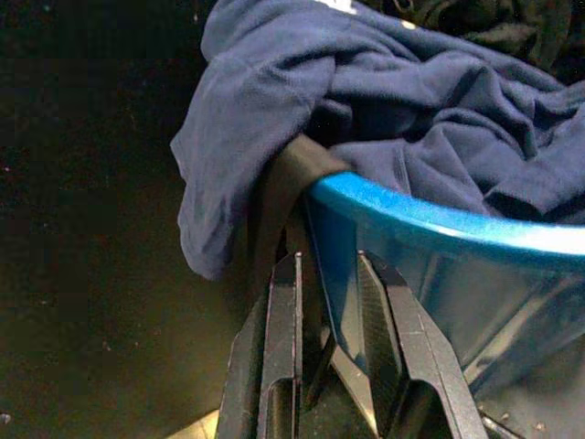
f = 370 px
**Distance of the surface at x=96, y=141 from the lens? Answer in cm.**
Approximately 28.7 centimeters.

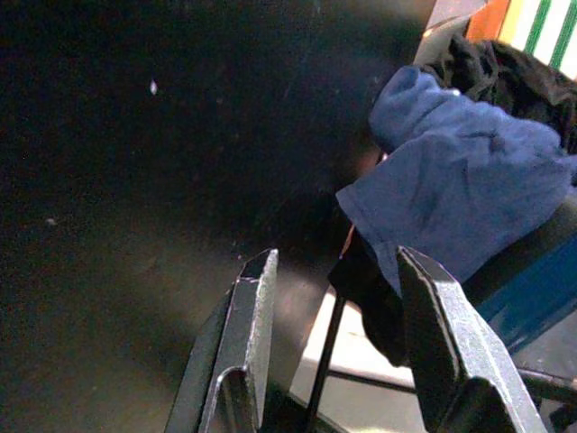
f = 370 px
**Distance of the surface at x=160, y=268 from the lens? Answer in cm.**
Approximately 15.8 centimeters.

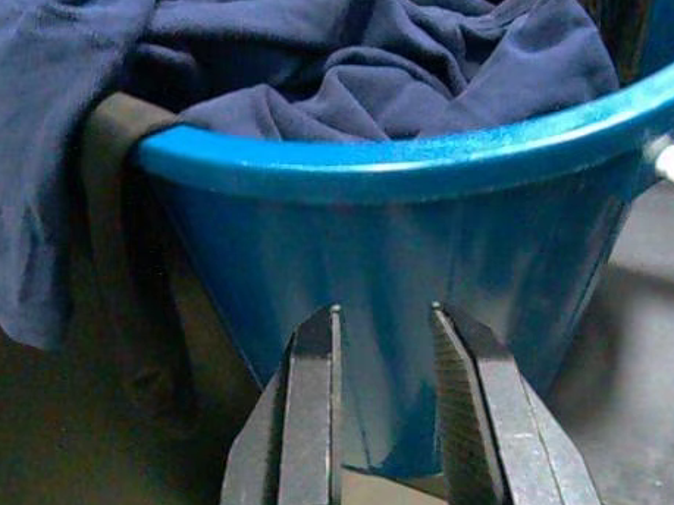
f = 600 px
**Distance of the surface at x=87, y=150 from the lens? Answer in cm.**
Approximately 17.8 centimeters.

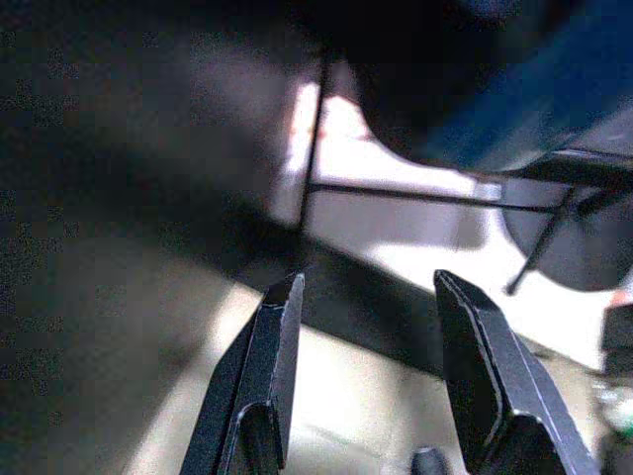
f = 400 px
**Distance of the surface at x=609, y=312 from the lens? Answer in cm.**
Approximately 80.8 centimeters.

